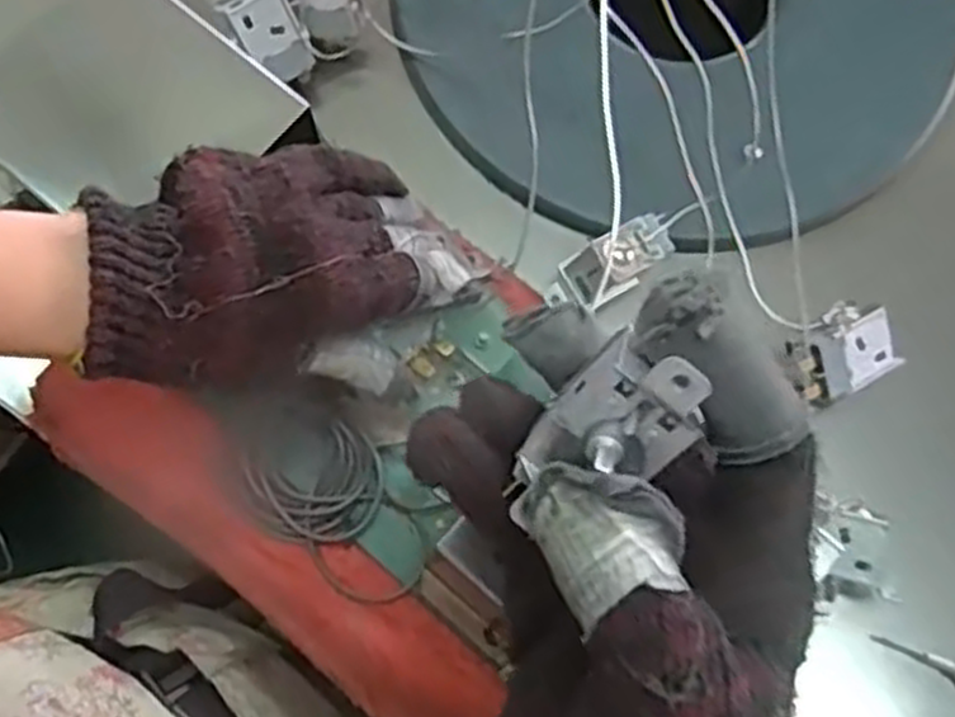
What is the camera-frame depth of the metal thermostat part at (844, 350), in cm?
45.2
